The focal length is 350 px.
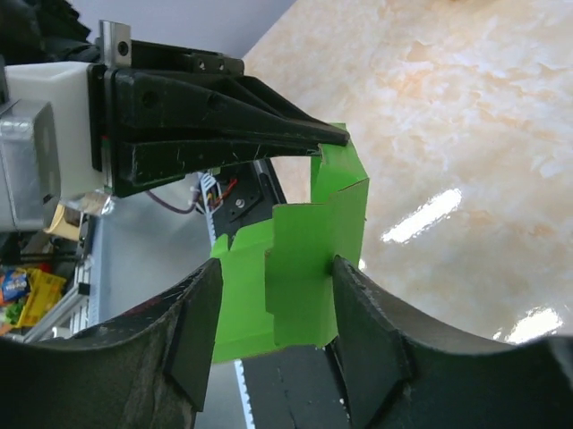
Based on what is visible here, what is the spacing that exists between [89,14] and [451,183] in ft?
2.199

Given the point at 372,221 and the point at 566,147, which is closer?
the point at 566,147

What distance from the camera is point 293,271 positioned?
151 millimetres

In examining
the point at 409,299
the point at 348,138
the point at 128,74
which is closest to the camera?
the point at 128,74

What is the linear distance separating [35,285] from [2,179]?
3.138 metres

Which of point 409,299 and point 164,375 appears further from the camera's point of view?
point 409,299

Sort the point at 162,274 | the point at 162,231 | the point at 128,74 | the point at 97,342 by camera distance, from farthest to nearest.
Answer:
the point at 162,231 → the point at 162,274 → the point at 128,74 → the point at 97,342

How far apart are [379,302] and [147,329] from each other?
0.193 feet

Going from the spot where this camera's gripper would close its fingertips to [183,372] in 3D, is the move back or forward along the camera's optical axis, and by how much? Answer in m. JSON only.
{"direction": "back", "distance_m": 0.064}

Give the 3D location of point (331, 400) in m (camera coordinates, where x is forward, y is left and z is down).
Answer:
(0.346, -0.045, 0.182)

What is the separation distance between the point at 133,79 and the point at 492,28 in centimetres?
39.7

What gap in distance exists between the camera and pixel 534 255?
0.927 feet

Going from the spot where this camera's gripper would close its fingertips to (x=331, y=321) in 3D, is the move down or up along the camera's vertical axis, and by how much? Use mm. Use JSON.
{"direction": "down", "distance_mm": 30}

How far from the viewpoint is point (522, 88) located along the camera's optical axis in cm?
33.3

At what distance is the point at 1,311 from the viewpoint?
270.9cm

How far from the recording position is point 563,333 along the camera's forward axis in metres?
0.255

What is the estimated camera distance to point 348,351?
0.108 m

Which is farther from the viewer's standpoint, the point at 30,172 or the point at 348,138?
the point at 348,138

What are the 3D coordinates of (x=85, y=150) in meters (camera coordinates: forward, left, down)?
(0.157, 0.091, -0.030)

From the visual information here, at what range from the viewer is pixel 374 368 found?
8.0cm

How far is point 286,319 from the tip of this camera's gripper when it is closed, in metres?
0.029

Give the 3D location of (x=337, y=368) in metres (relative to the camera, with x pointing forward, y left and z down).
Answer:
(0.356, -0.053, 0.154)

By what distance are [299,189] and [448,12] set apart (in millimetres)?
282

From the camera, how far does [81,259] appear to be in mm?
844

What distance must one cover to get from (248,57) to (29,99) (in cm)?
62.7

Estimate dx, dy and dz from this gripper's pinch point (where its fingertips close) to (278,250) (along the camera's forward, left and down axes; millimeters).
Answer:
(-1, -1, -6)

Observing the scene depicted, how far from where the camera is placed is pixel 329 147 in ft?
0.637
